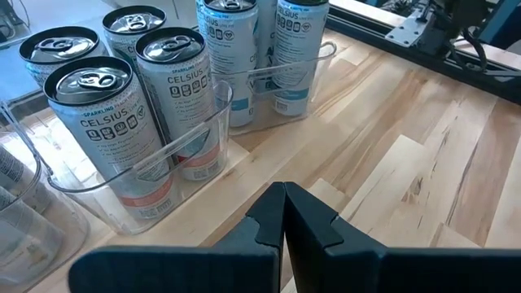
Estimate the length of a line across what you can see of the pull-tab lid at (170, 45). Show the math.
Real size ≈ 5.2 cm
Edges: (136, 45), (203, 45)
Size in pixels = 203 - 136 = 67 px
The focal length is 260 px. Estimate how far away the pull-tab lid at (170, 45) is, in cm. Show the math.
Depth = focal length · real size / size in pixels = 260 · 5.2 / 67 = 20.2 cm
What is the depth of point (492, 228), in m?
0.288
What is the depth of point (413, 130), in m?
0.383
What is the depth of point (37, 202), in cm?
27.4
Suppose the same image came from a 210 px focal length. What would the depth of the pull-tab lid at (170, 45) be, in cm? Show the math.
Depth = focal length · real size / size in pixels = 210 · 5.2 / 67 = 16.3 cm
